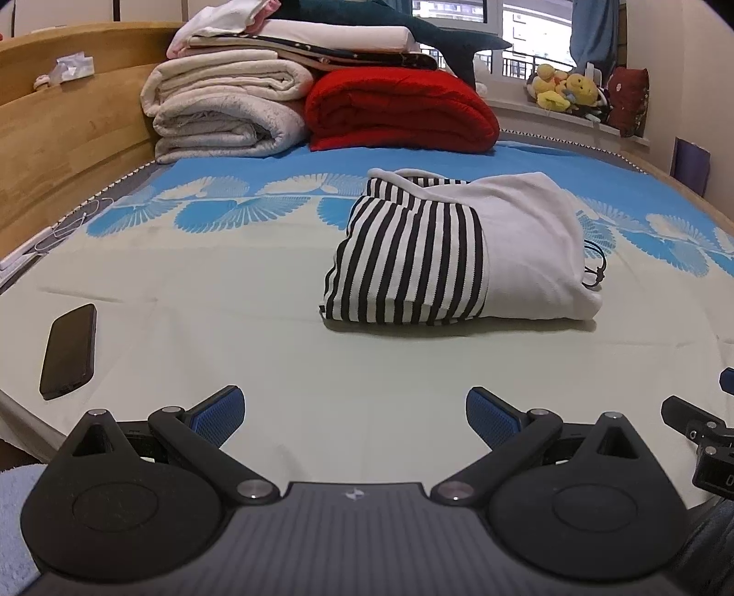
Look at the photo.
If you measured both the red knit and the black-and-white striped garment located at <411, 257>, which would turn out narrower?
a: the black-and-white striped garment
b: the red knit
a: the black-and-white striped garment
To reach the red knit, which is stationary, would the black-and-white striped garment located at <411, 257> move closer to the camera or farther from the camera?
a: closer
b: farther
b: farther
In the image, to move the red knit to the black-and-white striped garment located at <411, 257>, is the direction down or up?
a: down
b: up
a: down
